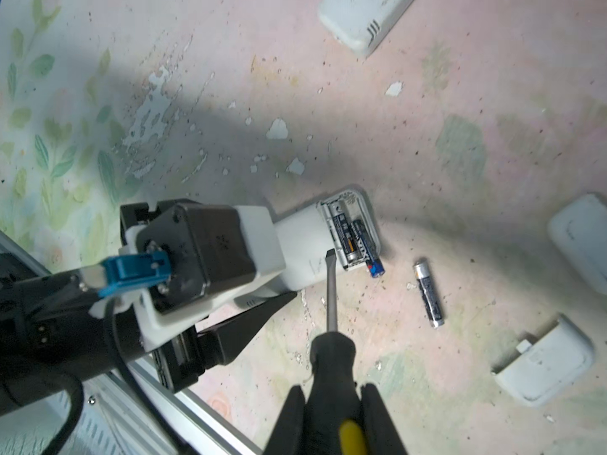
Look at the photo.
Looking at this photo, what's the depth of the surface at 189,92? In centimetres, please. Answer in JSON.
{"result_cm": 29.5}

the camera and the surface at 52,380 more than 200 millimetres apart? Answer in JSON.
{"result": false}

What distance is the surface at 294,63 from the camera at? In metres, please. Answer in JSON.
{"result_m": 0.248}

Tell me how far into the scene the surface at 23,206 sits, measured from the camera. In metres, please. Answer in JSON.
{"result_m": 0.413}

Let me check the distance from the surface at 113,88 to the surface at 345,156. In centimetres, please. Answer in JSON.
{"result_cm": 28.5}

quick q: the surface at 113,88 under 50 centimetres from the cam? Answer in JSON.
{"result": true}

